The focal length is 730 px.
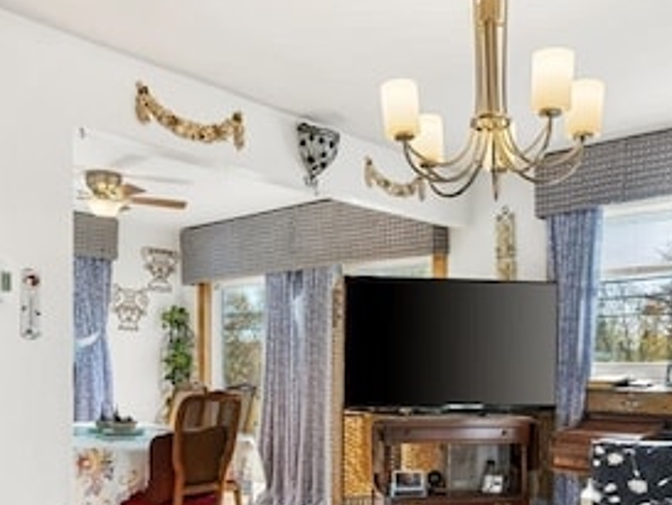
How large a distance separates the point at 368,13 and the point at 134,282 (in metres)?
4.61

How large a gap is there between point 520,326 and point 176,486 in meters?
2.09

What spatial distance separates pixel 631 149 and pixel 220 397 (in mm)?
2724

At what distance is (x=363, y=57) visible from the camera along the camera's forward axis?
308 centimetres

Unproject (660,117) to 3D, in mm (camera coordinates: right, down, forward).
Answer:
(1673, -675, 3795)

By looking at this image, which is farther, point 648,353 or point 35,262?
point 648,353

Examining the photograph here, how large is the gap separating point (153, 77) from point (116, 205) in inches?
71.4

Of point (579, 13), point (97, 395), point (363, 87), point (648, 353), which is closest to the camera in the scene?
point (579, 13)

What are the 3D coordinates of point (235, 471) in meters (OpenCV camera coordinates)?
(-0.67, 1.47, 4.73)

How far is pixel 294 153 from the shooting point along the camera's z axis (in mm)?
3741

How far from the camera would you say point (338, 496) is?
13.9 ft

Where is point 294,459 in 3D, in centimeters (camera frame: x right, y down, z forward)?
(-33, 168, 571)

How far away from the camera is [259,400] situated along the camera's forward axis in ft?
20.2

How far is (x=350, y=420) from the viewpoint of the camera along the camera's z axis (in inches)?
204

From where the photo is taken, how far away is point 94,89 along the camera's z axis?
9.62 ft

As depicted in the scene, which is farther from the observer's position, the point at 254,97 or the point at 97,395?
the point at 97,395

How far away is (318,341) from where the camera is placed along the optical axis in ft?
18.6

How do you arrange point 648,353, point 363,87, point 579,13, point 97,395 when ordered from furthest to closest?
point 97,395 > point 648,353 > point 363,87 > point 579,13

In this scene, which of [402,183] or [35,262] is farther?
[402,183]

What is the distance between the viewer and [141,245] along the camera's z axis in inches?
268

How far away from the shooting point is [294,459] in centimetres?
571

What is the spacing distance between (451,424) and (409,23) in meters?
2.17

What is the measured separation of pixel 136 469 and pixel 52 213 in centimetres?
181
